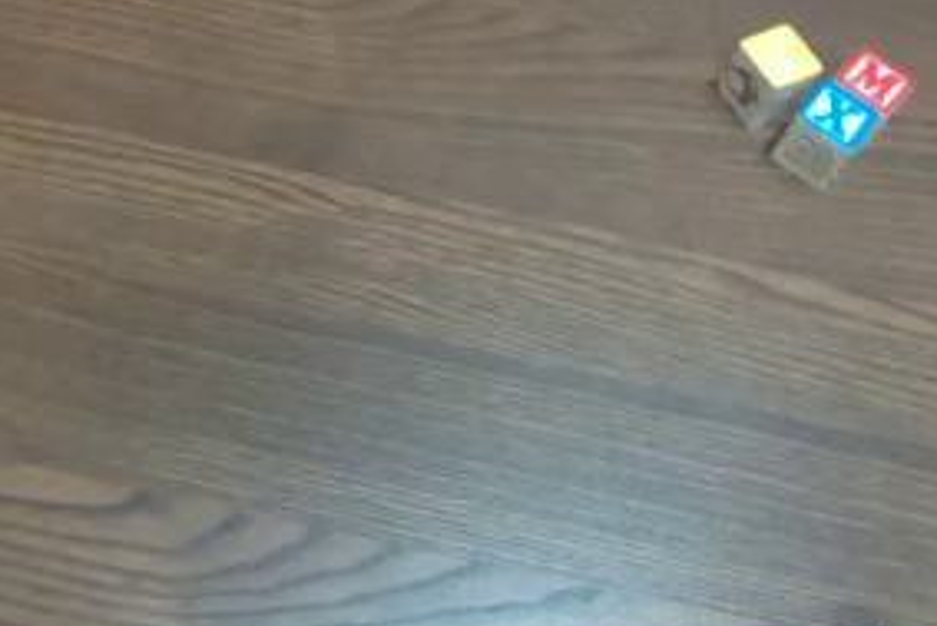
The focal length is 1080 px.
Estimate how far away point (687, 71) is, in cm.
52.7
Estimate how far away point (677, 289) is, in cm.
47.7
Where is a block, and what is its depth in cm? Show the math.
Position in the image: (769, 74)
Opposite edges: (738, 46), (794, 102)
Size in the image = √((794 − 738)² + (102 − 46)²) = 79 px
True size ≈ 3.7 cm
Distance = focal length × true size / size in the image = 1080 × 3.7 / 79 = 50.6 cm
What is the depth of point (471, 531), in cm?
42.5
